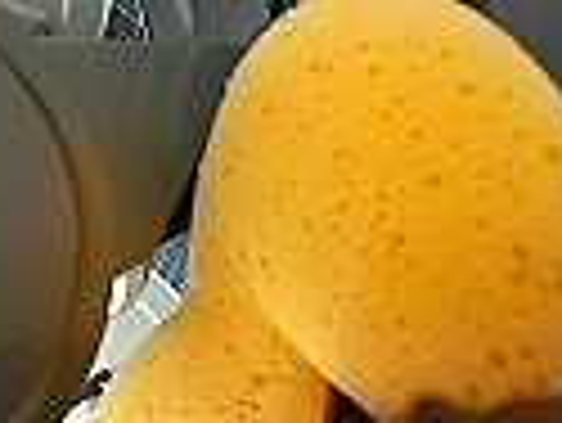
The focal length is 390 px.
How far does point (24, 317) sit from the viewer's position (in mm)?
81

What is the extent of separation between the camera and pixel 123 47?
0.449 feet

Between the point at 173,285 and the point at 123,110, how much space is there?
3.240 ft

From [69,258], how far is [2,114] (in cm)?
3.2

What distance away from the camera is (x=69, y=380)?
92 mm

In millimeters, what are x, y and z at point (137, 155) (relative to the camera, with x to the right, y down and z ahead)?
(-49, -19, 138)

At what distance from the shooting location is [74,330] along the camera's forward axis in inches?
3.62

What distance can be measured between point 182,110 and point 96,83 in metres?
0.033

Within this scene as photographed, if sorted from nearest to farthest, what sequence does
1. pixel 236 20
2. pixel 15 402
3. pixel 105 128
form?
pixel 15 402 < pixel 105 128 < pixel 236 20

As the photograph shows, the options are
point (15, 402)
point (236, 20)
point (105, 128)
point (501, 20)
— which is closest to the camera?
point (15, 402)

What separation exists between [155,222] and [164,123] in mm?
37

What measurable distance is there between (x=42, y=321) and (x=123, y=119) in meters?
0.074

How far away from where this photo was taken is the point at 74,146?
0.095 metres

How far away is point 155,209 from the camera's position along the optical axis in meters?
0.144

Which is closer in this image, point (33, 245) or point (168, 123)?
point (33, 245)

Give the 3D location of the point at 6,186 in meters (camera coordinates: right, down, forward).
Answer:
(-0.053, -0.005, 0.080)

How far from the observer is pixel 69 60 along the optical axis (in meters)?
0.122

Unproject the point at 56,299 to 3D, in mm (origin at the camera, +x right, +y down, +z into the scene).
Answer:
(-48, 19, 86)

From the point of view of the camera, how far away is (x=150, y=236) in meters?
0.144

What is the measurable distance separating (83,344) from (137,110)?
80mm

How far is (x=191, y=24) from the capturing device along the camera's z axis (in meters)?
0.554

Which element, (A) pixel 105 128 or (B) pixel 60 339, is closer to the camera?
(B) pixel 60 339
